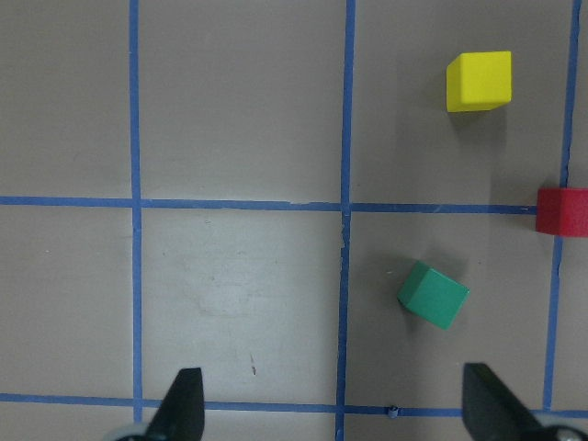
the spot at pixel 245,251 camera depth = 48.9 cm
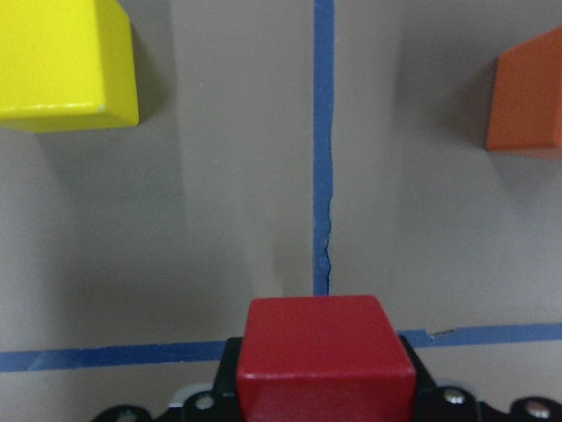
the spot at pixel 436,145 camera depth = 20.2 cm
